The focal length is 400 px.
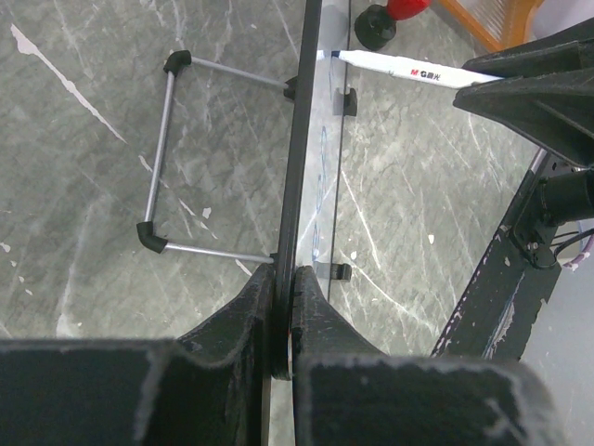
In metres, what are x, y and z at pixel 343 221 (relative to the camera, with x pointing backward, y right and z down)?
(-0.369, 0.043, -0.001)

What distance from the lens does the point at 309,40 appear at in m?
0.137

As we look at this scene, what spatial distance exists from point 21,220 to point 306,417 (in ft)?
0.900

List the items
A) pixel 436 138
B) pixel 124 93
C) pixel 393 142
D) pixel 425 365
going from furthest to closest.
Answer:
pixel 436 138 → pixel 393 142 → pixel 124 93 → pixel 425 365

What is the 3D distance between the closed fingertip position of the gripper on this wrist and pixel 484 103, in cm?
13.6

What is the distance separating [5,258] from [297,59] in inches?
10.94

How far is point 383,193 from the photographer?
1.306 feet

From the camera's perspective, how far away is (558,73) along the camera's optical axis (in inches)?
6.85

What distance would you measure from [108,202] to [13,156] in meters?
0.060

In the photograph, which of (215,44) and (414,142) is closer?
(215,44)

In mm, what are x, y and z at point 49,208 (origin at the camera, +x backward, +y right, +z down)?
(-255, -157, -9)

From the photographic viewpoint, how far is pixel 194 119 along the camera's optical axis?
311 mm

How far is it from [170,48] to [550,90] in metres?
0.261

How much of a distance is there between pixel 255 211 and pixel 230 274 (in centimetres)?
5.5

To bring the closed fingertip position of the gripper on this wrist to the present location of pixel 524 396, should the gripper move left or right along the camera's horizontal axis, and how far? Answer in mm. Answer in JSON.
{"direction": "right", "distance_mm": 23}

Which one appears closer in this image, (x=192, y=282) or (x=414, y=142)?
(x=192, y=282)

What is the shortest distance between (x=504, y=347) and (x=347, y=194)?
0.263 m

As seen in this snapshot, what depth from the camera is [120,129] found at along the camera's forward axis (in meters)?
0.283

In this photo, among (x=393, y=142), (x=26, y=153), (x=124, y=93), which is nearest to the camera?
(x=26, y=153)

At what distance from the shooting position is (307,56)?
5.35 inches

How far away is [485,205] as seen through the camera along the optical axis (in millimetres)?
477

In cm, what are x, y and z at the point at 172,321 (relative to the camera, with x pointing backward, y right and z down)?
(-28.1, -8.7, 6.9)

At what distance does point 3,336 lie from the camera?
0.234 metres

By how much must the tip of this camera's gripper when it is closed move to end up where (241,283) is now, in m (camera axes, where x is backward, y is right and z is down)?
(-0.160, -0.039, 0.028)

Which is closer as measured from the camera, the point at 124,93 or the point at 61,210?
the point at 61,210

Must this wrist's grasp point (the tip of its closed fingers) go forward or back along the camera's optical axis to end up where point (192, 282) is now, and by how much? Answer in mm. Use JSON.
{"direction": "forward", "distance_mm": 143}

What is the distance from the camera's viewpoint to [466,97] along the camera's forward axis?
0.201 meters
